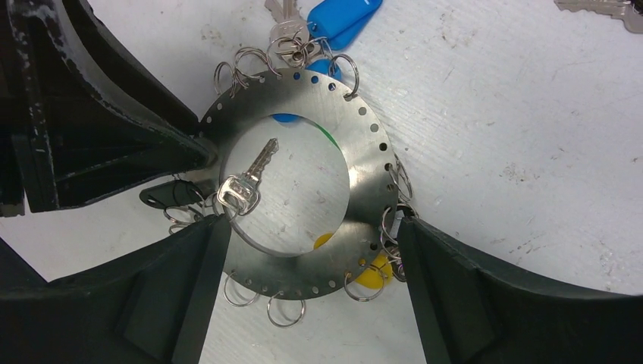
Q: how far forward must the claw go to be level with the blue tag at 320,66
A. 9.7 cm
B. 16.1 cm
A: A
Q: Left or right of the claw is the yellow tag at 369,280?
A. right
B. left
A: A
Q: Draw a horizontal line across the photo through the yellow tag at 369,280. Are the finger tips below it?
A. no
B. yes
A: A
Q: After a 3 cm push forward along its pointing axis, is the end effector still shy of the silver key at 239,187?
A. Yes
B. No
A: A
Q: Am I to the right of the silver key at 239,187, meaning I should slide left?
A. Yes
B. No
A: A
